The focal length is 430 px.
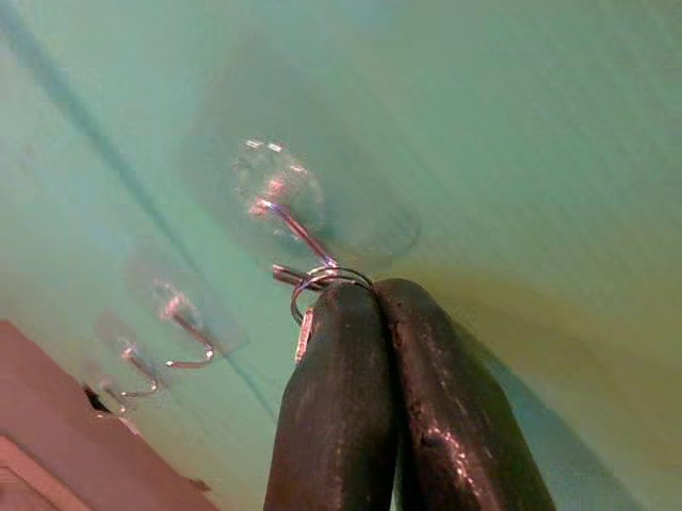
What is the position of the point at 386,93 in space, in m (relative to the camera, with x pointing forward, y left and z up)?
(0.088, -0.009, 0.032)

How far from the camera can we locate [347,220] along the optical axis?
0.11 metres

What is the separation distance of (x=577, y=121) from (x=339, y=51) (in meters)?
0.05

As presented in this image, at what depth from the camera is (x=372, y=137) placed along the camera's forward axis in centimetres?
9.6

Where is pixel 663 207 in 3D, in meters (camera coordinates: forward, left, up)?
(0.073, -0.055, 0.007)

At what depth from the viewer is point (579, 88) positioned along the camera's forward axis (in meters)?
0.07

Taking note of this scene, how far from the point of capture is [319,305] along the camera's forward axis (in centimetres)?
8.8

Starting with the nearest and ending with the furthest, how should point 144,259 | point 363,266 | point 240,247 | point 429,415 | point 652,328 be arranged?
point 429,415 → point 652,328 → point 363,266 → point 240,247 → point 144,259

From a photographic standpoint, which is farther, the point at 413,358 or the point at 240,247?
the point at 240,247

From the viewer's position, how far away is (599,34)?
6.5 centimetres

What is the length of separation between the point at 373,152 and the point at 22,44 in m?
0.14

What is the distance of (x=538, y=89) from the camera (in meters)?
0.07

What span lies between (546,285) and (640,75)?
4.3 centimetres

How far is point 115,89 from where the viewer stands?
13.8 cm

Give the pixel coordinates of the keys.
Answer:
(306, 320)

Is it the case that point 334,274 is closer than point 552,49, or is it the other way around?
point 552,49

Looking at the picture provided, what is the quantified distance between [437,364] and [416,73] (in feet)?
0.18

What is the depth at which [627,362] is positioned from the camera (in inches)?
3.57
